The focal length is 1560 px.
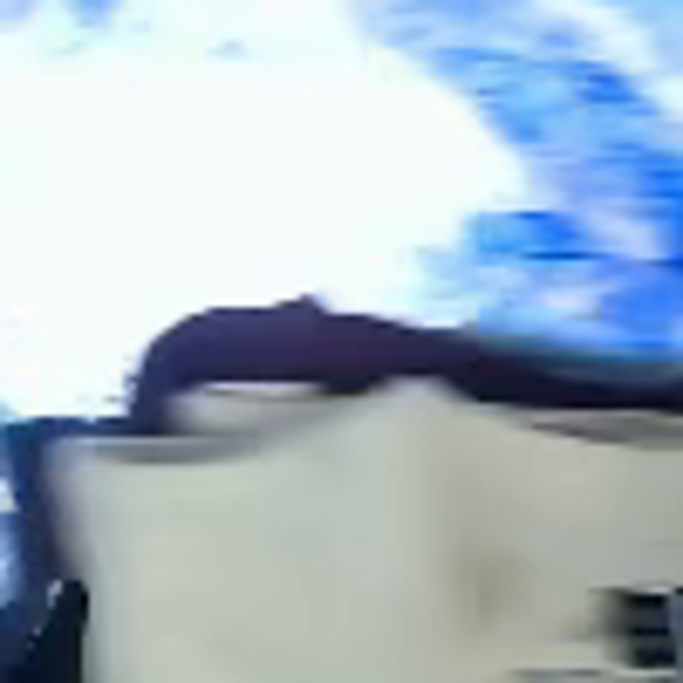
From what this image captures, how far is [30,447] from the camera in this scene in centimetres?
52.2

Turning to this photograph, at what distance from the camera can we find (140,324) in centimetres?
53.9

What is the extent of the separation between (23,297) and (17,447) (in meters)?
0.050

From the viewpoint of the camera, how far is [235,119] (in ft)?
1.822

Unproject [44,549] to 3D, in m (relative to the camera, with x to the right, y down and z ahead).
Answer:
(-0.098, 0.069, 0.515)

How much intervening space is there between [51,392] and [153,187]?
0.080 m

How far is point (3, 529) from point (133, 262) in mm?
101

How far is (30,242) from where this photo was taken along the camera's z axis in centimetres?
52.1

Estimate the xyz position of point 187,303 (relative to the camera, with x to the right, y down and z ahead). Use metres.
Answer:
(-0.054, -0.013, 0.545)

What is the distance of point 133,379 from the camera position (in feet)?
1.760

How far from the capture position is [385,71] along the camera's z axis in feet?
1.889

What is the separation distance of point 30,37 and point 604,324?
0.237m

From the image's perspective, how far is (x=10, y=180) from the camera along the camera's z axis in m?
0.522

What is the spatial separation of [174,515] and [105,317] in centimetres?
8.3

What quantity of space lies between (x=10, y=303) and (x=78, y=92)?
77 mm

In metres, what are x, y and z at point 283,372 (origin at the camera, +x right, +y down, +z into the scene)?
(-0.021, 0.011, 0.554)

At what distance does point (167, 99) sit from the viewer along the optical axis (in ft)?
1.793

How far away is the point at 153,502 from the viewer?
0.490m
